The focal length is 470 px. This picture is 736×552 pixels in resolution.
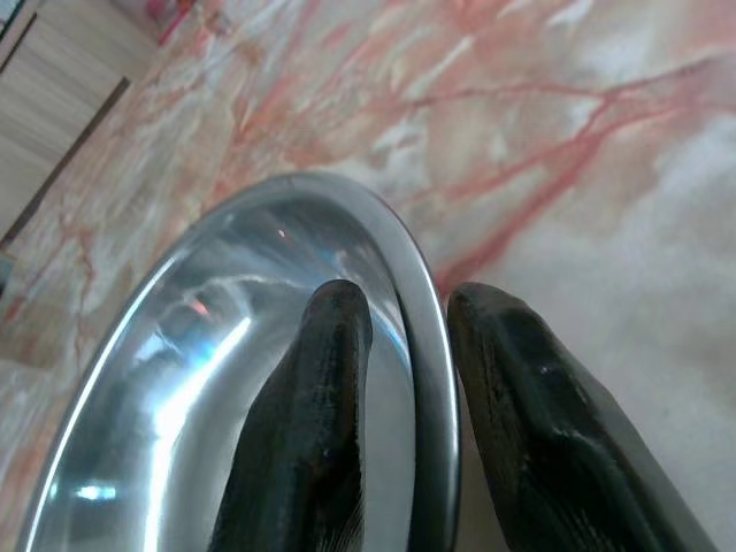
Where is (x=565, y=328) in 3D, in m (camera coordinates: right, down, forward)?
(0.043, 0.012, 0.102)

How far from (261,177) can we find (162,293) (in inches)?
4.17

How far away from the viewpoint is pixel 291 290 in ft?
0.55

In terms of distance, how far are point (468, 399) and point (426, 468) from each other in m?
0.02

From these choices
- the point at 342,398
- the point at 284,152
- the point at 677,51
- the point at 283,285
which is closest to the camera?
the point at 342,398

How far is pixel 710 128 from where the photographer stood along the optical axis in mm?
111

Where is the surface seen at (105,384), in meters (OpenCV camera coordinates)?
(-0.102, 0.044, 0.179)

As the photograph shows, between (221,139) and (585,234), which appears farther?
(221,139)

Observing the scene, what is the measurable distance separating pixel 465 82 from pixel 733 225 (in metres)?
0.11

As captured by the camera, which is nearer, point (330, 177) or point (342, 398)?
point (342, 398)

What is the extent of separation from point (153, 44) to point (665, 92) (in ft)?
4.20

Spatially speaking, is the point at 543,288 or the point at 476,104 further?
the point at 476,104

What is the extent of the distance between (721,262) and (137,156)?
0.61m

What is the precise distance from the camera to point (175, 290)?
18.3 cm

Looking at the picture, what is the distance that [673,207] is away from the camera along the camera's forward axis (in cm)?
10.7

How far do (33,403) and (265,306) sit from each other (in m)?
0.29

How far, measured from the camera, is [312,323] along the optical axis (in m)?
0.08

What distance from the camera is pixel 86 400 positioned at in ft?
0.58

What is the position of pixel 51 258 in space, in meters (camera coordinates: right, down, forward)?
(-0.459, -0.020, 0.664)

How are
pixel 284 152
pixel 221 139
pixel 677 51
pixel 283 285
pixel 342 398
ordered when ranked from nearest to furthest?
pixel 342 398 < pixel 677 51 < pixel 283 285 < pixel 284 152 < pixel 221 139

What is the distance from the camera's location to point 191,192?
0.34m

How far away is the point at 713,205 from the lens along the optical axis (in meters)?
0.10

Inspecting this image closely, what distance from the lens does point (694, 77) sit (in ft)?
0.39
